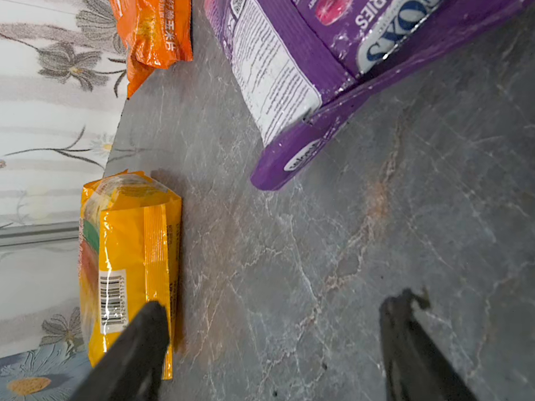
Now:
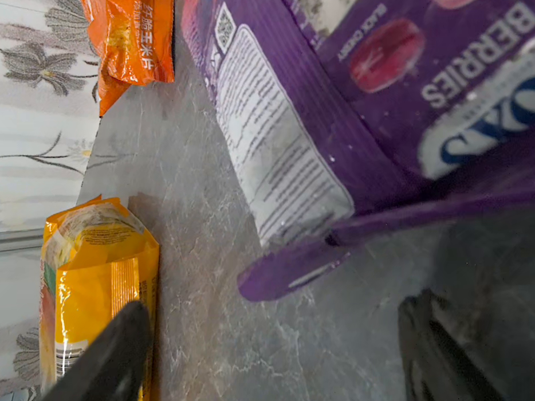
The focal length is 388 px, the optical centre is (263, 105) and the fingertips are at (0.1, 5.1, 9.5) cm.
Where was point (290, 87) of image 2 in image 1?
[281, 31]
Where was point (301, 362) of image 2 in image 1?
[294, 235]
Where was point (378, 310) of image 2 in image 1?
[342, 175]
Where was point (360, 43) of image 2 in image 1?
out of view
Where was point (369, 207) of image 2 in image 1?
[330, 98]
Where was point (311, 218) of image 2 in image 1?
[297, 116]
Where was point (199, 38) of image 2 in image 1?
[218, 12]
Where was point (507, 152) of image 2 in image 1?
[399, 48]
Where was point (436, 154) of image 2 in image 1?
[365, 57]
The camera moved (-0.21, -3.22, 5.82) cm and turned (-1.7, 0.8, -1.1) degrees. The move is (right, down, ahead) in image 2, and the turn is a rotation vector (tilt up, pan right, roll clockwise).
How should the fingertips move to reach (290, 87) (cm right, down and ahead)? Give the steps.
Same point in image 1: (281, 31)
Lens distortion: small, but non-square pixels can throw off triangulation
Estimated depth ≈ 10.4 cm
Right of the camera = (x - centre x) · depth / focal length = (290 - 263) · 10.4 / 388 = 0.7 cm
Down from the camera = (y - centre y) · depth / focal length = (87 - 105) · 10.4 / 388 = -0.5 cm
Offset = (right, down, depth) - fingertips = (0.7, -0.5, 10.4) - (0.1, 5.1, 9.5) = (0.6, -5.6, 0.9) cm
Between the fingers? no
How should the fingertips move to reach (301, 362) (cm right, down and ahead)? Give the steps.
Same point in image 1: (294, 235)
Lens distortion: small
Without the rotation = (294, 235) rotated by (1.7, -0.8, 1.1) degrees = (286, 223)
Parallax in y = 223 - 362 = -139 px
Pixels from centre = 223 - 105 = 118 px
Depth = (focal length · move down - pixels from centre · move ahead) / parallax = (388 · (-3.22) - 118 · 5.82) / (-139) = (-1249.36 - 686.76) / (-139) = -1936.12 / (-139) = 13.9 cm
Right of the camera ≈ 1.4 cm
Down from the camera ≈ 8.6 cm
Offset = (right, down, depth) - fingertips = (1.4, 8.6, 13.9) - (0.1, 5.1, 9.5) = (1.3, 3.5, 4.4) cm
Between the fingers? no
